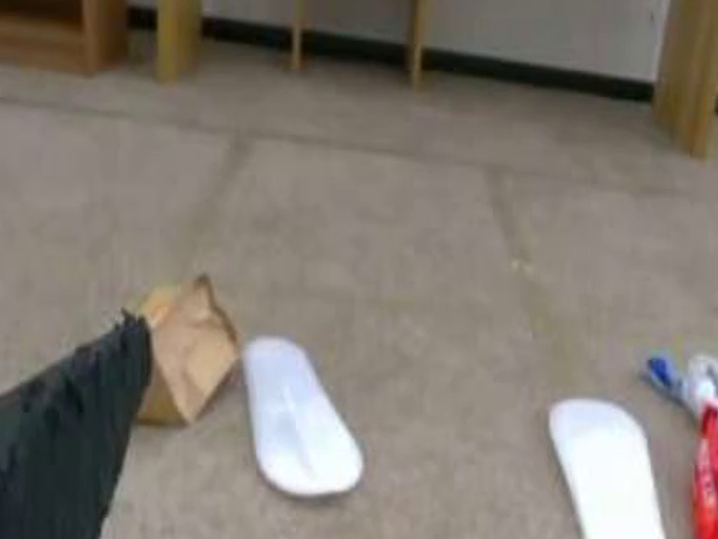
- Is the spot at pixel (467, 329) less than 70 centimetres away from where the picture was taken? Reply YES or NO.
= NO
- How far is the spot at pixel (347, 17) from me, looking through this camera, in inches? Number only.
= 92.7
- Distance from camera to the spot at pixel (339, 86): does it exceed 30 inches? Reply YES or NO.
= YES
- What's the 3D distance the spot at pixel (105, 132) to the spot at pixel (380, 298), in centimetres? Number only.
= 73.9
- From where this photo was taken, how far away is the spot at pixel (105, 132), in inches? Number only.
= 64.4
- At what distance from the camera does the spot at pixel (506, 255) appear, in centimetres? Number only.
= 135.3
